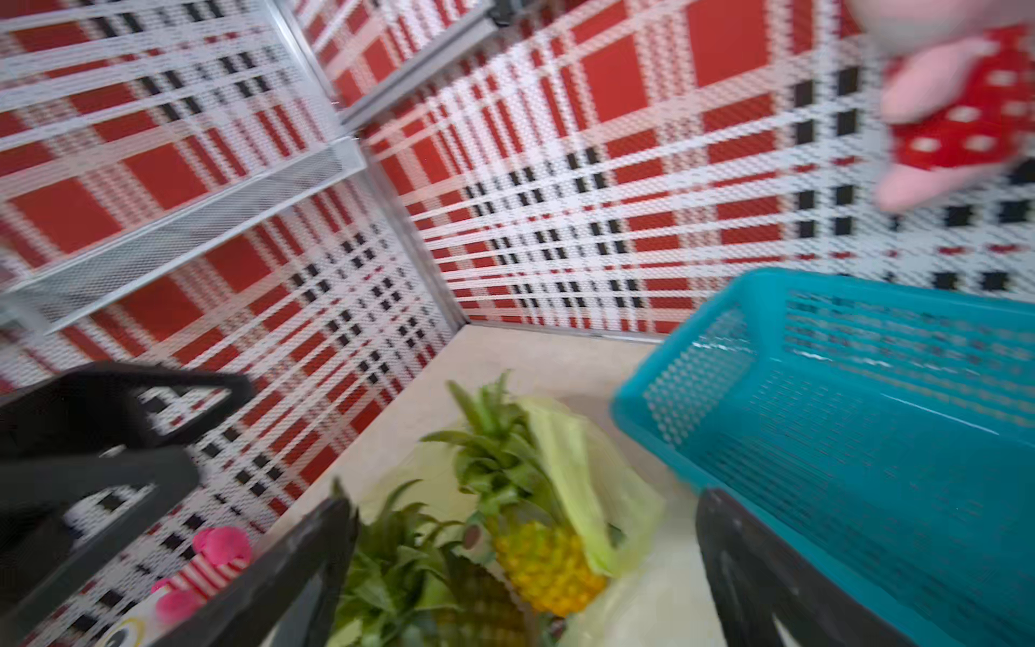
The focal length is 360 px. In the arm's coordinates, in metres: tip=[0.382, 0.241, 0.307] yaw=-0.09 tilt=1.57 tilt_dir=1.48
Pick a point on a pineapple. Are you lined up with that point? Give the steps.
Pineapple: at (418, 596)
Going straight down, the gripper lands: below the image
Gap right in the image ≈ -0.124 m
Gap up in the image ≈ 0.071 m
Image right, in the arm's axes = (cos(yaw), sin(yaw)) = (cos(-0.09), sin(-0.09)) = (0.996, -0.090)
Image up, in the arm's axes = (-sin(yaw), cos(yaw)) = (0.090, 0.996)
Move = gap right × image right + gap up × image up = -0.124 × (0.996, -0.090) + 0.071 × (0.090, 0.996) = (-0.117, 0.082) m
New position = tip + move = (0.382, 0.241) + (-0.117, 0.082) = (0.265, 0.323) m
Length of the move = √((-0.117)² + 0.082²) = 0.143 m
Lined up (within 0.02 m)? 0.143 ≥ 0.02, so no
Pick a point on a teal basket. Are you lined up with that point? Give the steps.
Teal basket: at (839, 398)
Going straight down, the gripper lands: below the image
Gap right in the image ≈ 0.254 m
Gap up in the image ≈ 0.246 m
Image right, in the arm's axes = (cos(yaw), sin(yaw)) = (cos(-0.09), sin(-0.09)) = (0.996, -0.090)
Image up, in the arm's axes = (-sin(yaw), cos(yaw)) = (0.090, 0.996)
Move = gap right × image right + gap up × image up = 0.254 × (0.996, -0.090) + 0.246 × (0.090, 0.996) = (0.275, 0.222) m
New position = tip + move = (0.382, 0.241) + (0.275, 0.222) = (0.657, 0.463) m
Length of the move = √(0.275² + 0.222²) = 0.353 m
Lined up (within 0.02 m)? 0.353 ≥ 0.02, so no
